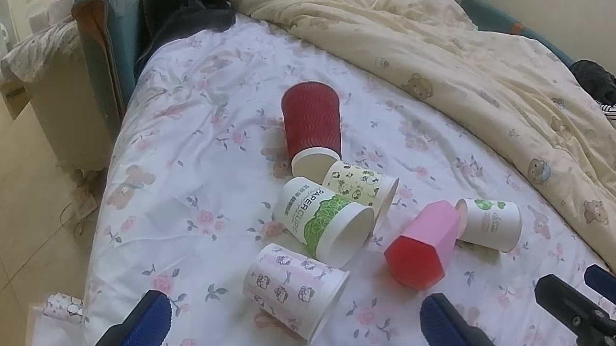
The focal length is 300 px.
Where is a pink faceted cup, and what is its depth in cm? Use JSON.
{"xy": [422, 243], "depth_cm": 25.9}
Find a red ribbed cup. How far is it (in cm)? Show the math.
Position in the image: (310, 118)
Edges: (283, 120), (340, 118)
Size in the image = √((340 − 283)² + (120 − 118)²) = 57 px
Actual size ≈ 7.5 cm
Distance = focal length × actual size ÷ size in the image = 300 × 7.5 ÷ 57 = 39.5 cm
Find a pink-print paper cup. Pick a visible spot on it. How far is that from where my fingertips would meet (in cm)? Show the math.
Where the fingertips would meet: at (294, 287), depth ≈ 13.1 cm
Pink-print paper cup: at (293, 291), depth ≈ 21.7 cm
Forward = object depth − fingertip depth = 21.7 − 13.1 = 8.6 cm
Right of the fingertips ≈ -0.1 cm
Down from the fingertips ≈ 2.6 cm
Total distance = √(forward² + right² + down²) = √(8.6² + (-0.1)² + 2.6²) = 9.0 cm
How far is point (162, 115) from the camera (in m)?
0.40
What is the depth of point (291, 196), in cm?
28.7
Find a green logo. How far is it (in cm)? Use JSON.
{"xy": [484, 204], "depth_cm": 31.3}
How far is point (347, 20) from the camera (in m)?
0.61
